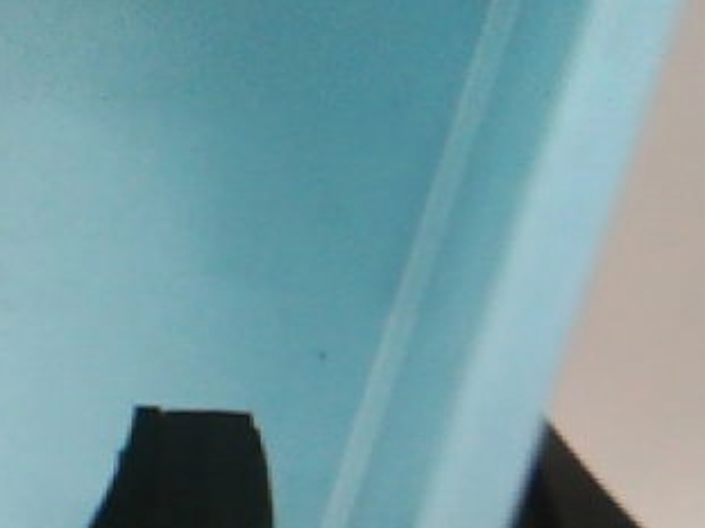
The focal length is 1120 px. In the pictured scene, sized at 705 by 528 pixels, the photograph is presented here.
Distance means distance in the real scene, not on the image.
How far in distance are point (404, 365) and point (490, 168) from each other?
0.036 metres

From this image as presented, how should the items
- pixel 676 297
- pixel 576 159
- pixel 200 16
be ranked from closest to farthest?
pixel 576 159 < pixel 200 16 < pixel 676 297

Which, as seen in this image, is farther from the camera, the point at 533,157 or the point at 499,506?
the point at 533,157

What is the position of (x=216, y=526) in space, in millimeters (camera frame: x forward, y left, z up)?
(93, 11, -21)

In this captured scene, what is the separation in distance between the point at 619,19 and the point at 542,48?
4.3cm

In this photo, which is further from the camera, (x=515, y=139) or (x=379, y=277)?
(x=379, y=277)

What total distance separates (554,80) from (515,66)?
0.023 metres

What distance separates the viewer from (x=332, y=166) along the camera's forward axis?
0.183m

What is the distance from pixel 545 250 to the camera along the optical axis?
151mm

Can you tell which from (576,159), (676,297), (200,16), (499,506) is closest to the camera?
(499,506)

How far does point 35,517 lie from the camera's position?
194 millimetres

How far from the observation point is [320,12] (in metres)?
0.179

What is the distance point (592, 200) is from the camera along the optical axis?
18.2 cm

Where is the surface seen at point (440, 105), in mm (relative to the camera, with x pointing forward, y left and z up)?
(181, -14, 26)

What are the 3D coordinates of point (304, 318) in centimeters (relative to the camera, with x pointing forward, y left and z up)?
(18.7, 0.8, -0.9)

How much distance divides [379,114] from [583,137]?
0.154 feet

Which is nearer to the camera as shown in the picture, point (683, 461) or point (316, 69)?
point (316, 69)

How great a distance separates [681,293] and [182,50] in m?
0.120

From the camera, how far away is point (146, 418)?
0.365ft

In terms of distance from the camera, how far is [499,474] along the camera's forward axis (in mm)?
89

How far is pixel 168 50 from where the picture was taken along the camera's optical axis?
0.590 feet

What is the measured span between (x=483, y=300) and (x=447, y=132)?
3.7 cm

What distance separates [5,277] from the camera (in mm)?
186
